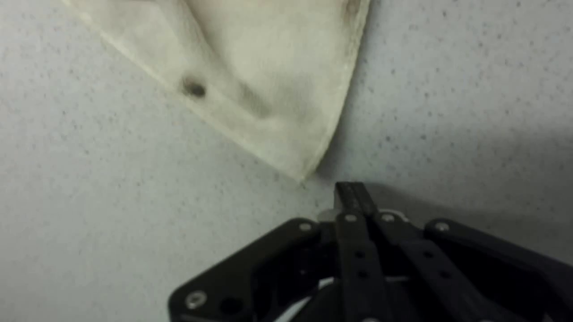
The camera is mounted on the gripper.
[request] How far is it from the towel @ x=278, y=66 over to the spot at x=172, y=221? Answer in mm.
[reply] 130 millimetres.
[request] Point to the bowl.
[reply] The camera can't see the bowl from here.
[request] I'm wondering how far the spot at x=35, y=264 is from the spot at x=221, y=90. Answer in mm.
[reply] 241 millimetres.
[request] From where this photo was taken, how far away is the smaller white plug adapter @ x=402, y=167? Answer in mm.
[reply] I don't see a smaller white plug adapter.
